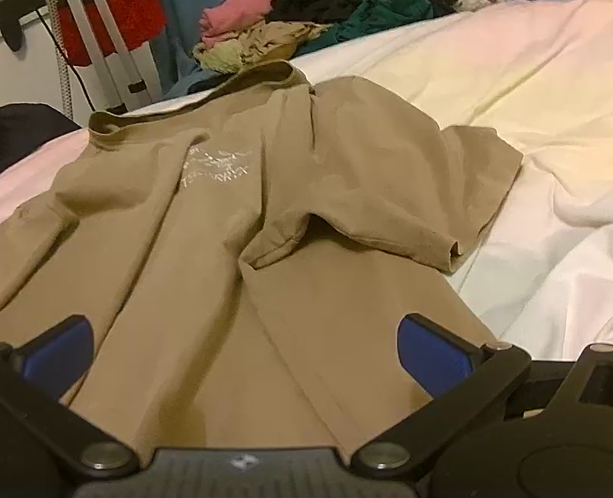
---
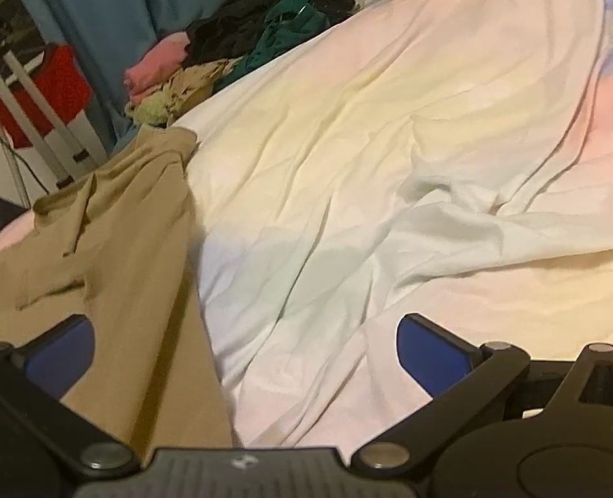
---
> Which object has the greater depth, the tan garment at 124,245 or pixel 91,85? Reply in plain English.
Pixel 91,85, it's more distant.
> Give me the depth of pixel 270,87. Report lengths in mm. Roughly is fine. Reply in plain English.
Its depth is about 557 millimeters.
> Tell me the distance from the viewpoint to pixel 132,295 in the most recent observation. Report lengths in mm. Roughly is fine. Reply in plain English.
Depth: 358 millimeters.
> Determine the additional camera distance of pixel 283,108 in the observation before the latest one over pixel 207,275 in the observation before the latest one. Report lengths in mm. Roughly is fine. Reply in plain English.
Around 119 millimeters, I think.
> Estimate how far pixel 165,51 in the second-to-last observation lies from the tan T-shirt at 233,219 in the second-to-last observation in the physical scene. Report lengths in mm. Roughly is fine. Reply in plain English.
My estimate is 1243 millimeters.
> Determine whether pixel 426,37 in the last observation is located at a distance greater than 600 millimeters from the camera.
No.
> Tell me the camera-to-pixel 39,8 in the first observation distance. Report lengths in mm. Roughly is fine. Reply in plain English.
1376 millimeters from the camera.
